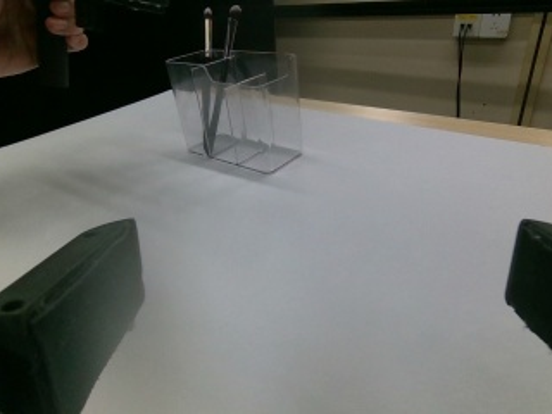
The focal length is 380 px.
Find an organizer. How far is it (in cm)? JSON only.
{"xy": [235, 90], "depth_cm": 33.1}
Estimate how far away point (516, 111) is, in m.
1.32
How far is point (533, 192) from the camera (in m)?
0.29
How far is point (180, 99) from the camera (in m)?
0.39
